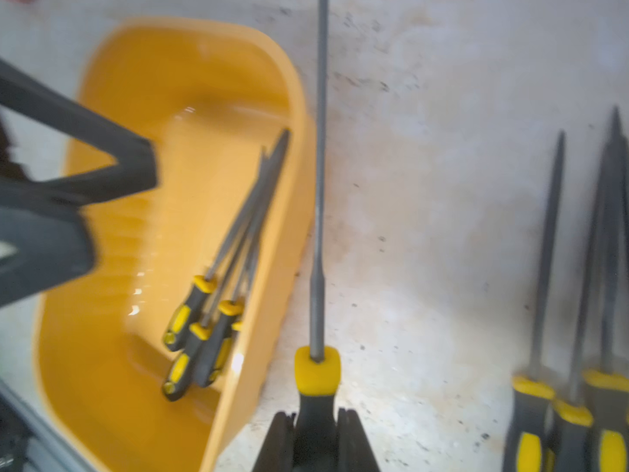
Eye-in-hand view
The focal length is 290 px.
For the spot at pixel (205, 360) versus the spot at pixel (388, 288), closer to the camera is the spot at pixel (388, 288).
Measured from the camera, the farther of the spot at pixel (275, 120) and the spot at pixel (537, 60) is the spot at pixel (275, 120).
In this image, the depth of the spot at pixel (175, 343) is roughly 21.2cm.
The spot at pixel (491, 137) is at a depth of 15.5cm.
